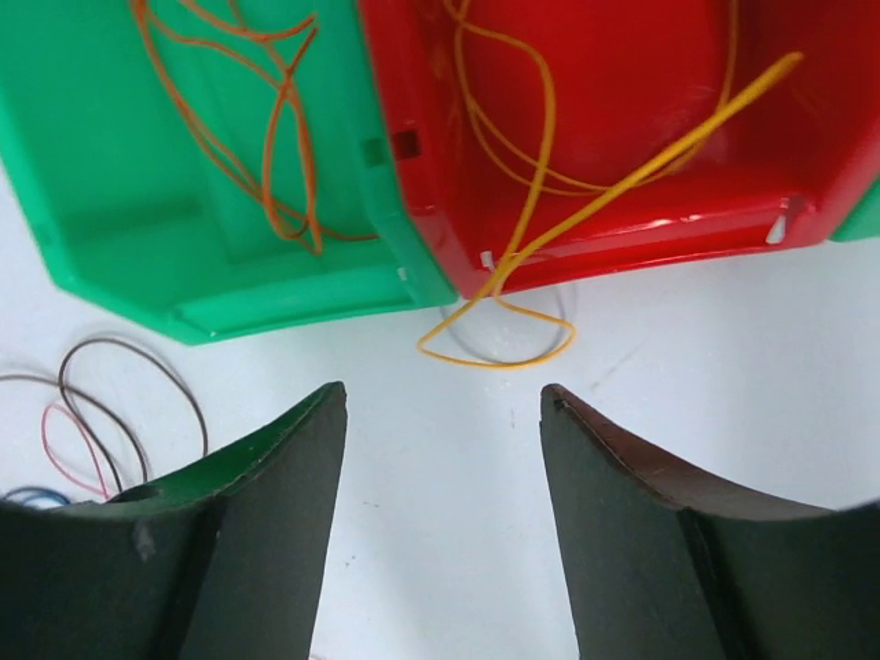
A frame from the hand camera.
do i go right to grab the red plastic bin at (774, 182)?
Yep
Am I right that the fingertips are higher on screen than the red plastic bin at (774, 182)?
Nope
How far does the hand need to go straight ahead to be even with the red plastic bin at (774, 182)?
Roughly 56mm
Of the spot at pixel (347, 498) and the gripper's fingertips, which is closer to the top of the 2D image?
The gripper's fingertips
